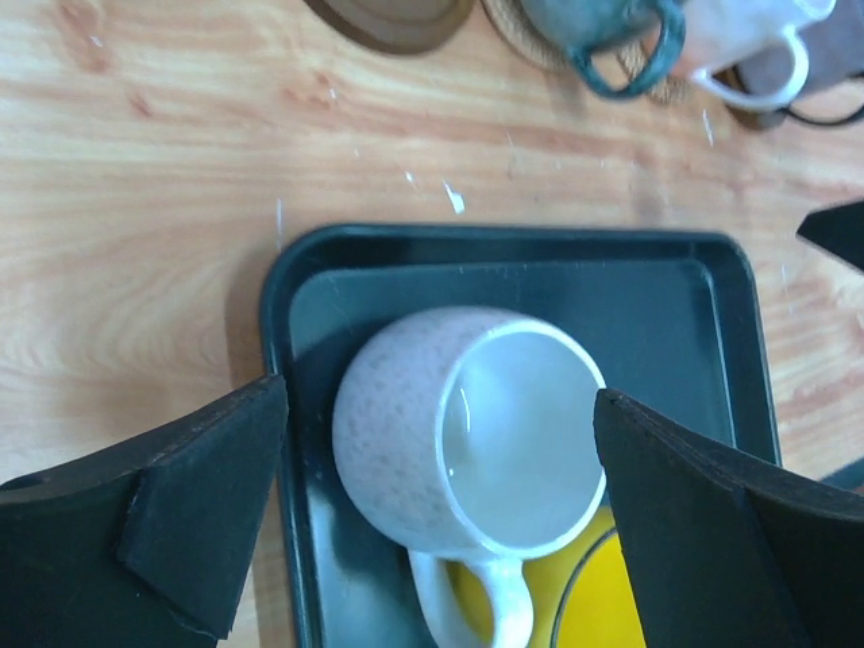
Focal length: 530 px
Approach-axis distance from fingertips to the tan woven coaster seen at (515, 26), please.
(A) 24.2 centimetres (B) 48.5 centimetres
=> A
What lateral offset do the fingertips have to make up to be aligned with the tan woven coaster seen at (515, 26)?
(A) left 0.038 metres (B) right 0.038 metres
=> B
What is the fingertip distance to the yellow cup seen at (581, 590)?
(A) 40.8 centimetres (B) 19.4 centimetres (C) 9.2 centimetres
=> C
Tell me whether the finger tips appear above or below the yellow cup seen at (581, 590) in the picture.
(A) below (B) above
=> B
